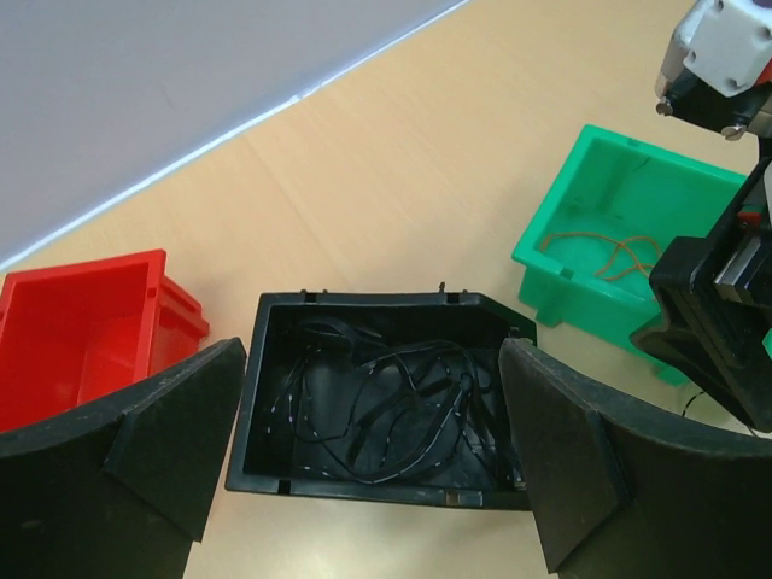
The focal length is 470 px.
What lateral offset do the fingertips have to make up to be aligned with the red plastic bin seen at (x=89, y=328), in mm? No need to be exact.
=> I'd say 242 mm to the left.
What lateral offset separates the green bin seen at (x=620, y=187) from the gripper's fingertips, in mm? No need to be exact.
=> Looks like 176 mm to the right.
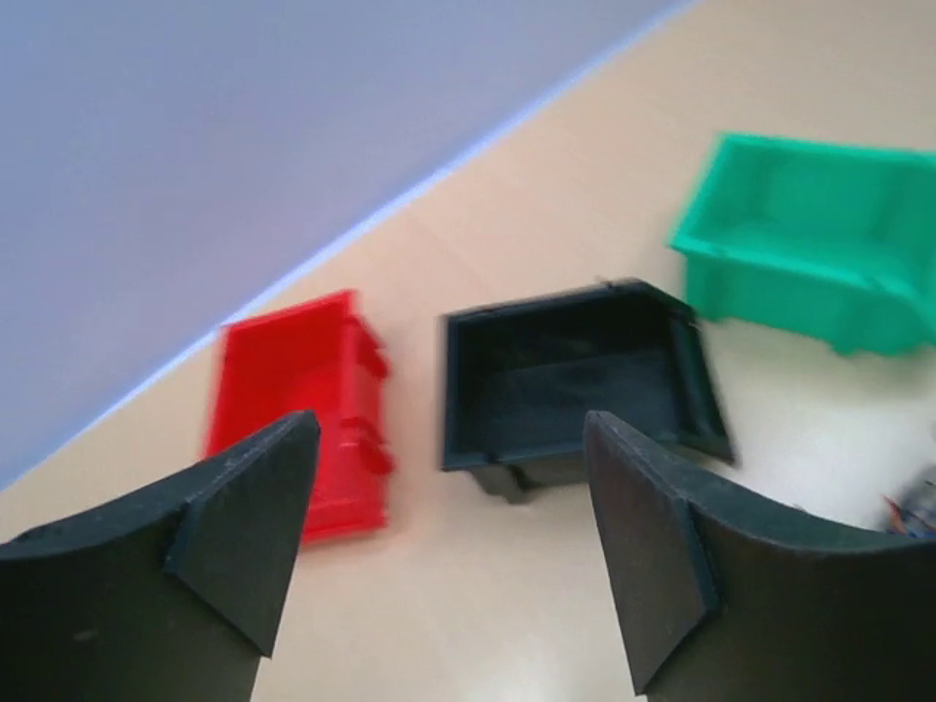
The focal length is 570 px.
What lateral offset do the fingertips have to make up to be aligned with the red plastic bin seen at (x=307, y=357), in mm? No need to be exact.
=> I'd say 136 mm to the left.
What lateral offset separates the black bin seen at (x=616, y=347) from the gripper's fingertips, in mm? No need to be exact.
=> Looks like 116 mm to the right.
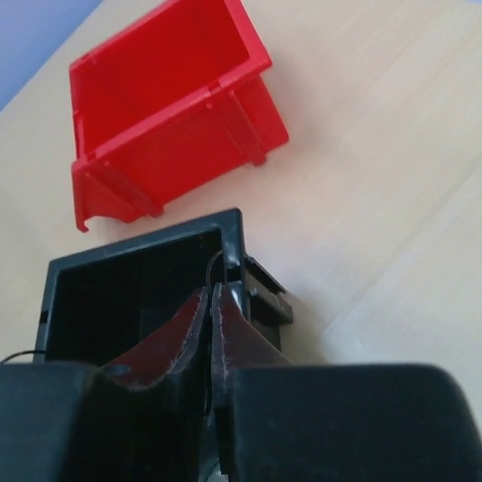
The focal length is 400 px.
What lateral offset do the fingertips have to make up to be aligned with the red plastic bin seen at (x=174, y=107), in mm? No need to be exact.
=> I'd say 25 mm to the left.
